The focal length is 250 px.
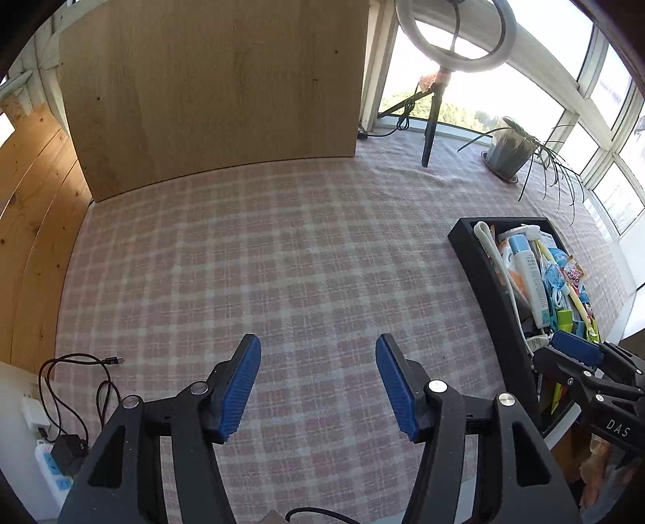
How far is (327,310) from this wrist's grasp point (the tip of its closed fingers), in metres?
0.14

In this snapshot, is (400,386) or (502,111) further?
(502,111)

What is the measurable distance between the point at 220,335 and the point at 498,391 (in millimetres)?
356

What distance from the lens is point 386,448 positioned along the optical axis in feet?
0.66

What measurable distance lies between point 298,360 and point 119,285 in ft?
0.87

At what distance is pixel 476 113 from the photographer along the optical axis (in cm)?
49.9

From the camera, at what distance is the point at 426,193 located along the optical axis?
0.40 m

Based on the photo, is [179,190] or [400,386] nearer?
[400,386]

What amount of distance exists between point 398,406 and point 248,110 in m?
0.41

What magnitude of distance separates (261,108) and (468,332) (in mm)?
444

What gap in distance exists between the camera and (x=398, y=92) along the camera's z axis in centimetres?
43.0

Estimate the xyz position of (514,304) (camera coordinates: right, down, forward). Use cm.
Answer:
(25.9, 4.2, 25.0)

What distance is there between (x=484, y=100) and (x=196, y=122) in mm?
732

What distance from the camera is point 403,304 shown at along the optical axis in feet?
0.94

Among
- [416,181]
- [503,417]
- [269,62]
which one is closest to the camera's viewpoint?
[503,417]

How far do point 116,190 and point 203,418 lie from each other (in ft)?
1.59

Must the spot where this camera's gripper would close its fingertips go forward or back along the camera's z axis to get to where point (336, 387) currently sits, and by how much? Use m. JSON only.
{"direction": "forward", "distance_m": 0.103}

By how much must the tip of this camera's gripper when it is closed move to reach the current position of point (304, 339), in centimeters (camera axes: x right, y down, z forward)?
(-1.5, 3.7, 12.6)

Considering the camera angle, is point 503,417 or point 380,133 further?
point 380,133

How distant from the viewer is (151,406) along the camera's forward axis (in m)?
0.06

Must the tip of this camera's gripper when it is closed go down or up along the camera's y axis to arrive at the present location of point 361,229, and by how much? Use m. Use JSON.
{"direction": "up", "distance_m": 0.094}

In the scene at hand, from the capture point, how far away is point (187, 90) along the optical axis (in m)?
0.26

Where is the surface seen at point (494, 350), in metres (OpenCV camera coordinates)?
(0.239, 0.107, 0.261)

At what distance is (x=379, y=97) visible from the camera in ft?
1.38

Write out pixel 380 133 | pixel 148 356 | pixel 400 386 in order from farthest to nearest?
pixel 380 133, pixel 148 356, pixel 400 386

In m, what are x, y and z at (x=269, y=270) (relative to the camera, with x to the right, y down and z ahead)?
(-0.060, -0.003, 0.294)

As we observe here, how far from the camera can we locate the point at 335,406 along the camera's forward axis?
0.22 meters
